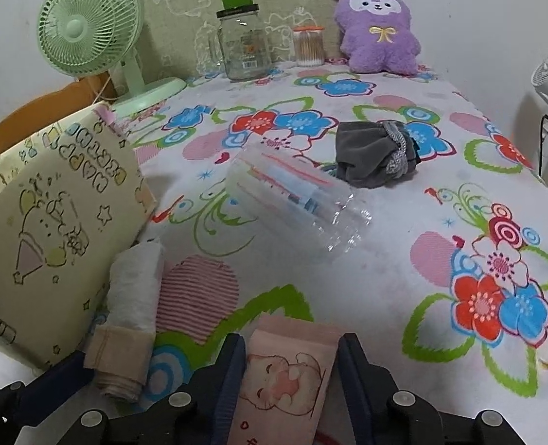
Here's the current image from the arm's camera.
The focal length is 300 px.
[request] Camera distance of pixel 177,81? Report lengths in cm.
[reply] 55.2 centimeters.
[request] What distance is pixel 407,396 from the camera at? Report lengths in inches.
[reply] 2.7 inches.
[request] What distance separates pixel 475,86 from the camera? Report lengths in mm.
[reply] 531 millimeters.
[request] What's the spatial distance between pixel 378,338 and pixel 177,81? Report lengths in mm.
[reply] 606 millimeters.
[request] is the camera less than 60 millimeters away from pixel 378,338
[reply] Nope.
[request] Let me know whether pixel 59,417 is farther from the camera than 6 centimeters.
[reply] Yep.
